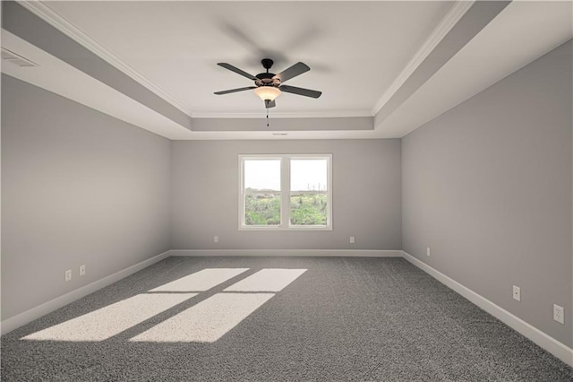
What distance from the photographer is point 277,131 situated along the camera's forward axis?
510 cm

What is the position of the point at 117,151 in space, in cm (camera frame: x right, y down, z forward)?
(-240, -55, 418)

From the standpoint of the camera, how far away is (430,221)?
439cm

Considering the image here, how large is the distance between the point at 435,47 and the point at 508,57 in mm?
557

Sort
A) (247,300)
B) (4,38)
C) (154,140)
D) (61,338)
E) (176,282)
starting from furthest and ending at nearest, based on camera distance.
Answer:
(154,140) > (176,282) > (247,300) > (61,338) > (4,38)

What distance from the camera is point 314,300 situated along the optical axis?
3.34 meters

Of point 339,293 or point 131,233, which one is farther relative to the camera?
point 131,233

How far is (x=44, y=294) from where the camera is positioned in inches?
119

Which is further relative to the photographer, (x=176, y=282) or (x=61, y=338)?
(x=176, y=282)

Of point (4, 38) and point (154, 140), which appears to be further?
point (154, 140)

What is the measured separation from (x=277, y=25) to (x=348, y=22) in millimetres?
582

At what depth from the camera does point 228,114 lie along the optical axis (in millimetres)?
5027

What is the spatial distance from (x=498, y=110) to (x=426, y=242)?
2296 mm

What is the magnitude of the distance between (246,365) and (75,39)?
9.76ft

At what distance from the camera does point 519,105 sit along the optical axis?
2.56 m

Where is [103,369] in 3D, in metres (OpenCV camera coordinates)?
(-1.28, 1.25, 2.05)

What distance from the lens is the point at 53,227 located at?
3.13 metres

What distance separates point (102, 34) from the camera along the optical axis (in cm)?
253

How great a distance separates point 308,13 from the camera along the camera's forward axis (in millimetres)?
2260

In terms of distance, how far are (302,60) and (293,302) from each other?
2.62 metres

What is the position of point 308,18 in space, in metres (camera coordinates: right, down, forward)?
(0.17, -1.36, 2.32)

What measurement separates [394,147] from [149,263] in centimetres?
487

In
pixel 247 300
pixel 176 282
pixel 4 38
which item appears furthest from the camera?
pixel 176 282
